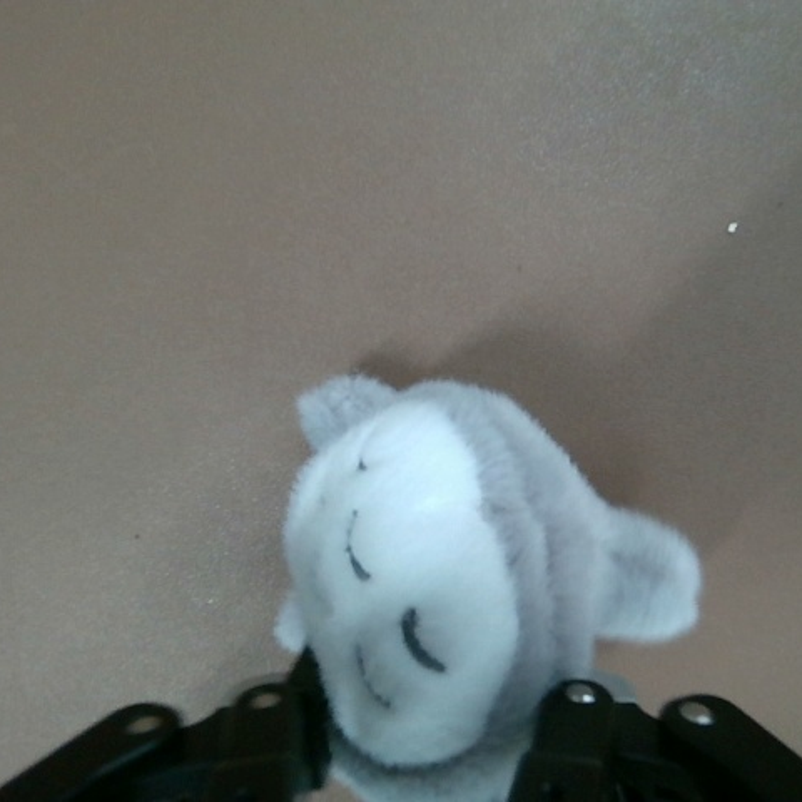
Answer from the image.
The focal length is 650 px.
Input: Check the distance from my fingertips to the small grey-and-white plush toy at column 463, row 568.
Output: 5 cm
